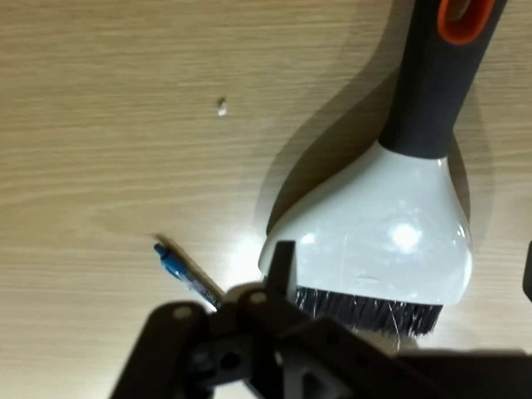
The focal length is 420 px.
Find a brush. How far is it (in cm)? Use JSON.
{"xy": [376, 227], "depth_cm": 24.4}
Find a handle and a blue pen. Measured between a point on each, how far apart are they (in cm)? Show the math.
Handle: pixel (445, 48), depth ≈ 17.5 cm
Blue pen: pixel (173, 263), depth ≈ 32.0 cm
Difference across the image ≈ 19.7 cm
Depth difference = 32.0 - 17.5 = 14.5 cm
Total distance = sqrt(difference across the image^2 + depth difference^2) = sqrt(19.7^2 + 14.5^2) = 24.5 cm
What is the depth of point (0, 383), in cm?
49.1
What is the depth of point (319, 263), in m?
0.26
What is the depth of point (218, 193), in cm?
27.8
